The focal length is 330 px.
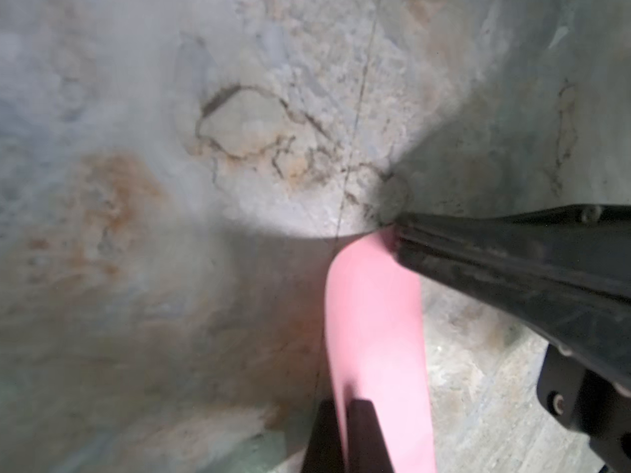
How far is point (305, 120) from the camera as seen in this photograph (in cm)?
7.5

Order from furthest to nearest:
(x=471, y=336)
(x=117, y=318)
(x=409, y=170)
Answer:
1. (x=471, y=336)
2. (x=409, y=170)
3. (x=117, y=318)

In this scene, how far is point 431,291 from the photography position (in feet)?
0.349

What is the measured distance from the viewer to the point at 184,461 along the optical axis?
8.3 centimetres

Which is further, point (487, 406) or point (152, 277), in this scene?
point (487, 406)

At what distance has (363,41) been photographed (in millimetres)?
76

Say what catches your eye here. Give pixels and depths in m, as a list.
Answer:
- pink paper (375,326): 0.098 m

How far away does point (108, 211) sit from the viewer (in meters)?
0.064

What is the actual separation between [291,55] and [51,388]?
0.248 feet

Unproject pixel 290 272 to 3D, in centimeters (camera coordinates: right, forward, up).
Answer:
(-0.6, 8.2, -0.8)

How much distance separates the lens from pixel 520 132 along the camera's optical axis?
0.108 meters

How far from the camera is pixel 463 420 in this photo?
5.30 inches

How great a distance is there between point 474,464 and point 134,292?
0.158 meters

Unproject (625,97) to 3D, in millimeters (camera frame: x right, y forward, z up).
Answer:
(135, 133, 57)

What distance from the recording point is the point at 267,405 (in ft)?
0.293

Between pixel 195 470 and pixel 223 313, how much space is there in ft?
0.124

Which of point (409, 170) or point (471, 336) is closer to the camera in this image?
point (409, 170)

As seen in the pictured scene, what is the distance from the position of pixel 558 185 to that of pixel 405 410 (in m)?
0.101
